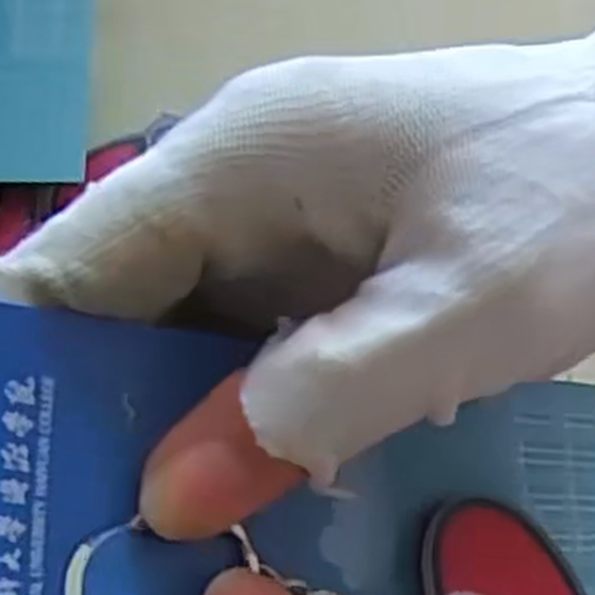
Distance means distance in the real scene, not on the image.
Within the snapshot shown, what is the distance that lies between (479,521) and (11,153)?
21.3cm

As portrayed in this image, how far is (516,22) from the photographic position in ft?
1.230

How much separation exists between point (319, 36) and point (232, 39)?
0.031 m

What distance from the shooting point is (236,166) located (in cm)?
14.8

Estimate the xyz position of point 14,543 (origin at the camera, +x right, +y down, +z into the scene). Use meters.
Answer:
(-0.039, 0.034, 0.140)

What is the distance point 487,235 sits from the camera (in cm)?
14.5

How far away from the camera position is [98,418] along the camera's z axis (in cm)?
15.1

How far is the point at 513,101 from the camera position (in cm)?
15.5

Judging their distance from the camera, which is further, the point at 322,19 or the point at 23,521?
the point at 322,19

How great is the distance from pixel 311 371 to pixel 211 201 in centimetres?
2.8

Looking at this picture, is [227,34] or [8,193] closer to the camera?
[8,193]

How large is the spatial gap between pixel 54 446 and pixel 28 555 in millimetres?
16

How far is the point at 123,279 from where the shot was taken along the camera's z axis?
14.8 cm

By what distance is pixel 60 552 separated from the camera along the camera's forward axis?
0.472 feet

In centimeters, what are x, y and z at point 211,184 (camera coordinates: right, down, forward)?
(-1.2, -1.6, 14.8)

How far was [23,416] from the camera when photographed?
143 mm

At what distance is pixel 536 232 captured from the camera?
0.477 ft

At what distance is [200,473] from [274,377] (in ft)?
0.061

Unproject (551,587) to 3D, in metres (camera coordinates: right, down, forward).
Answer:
(0.046, 0.052, 0.186)

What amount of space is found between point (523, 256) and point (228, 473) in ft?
0.169

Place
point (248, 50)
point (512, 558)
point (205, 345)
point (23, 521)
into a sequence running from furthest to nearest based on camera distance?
point (248, 50) → point (512, 558) → point (205, 345) → point (23, 521)

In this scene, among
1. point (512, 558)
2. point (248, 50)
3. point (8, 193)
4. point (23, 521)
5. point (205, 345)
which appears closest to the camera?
point (23, 521)
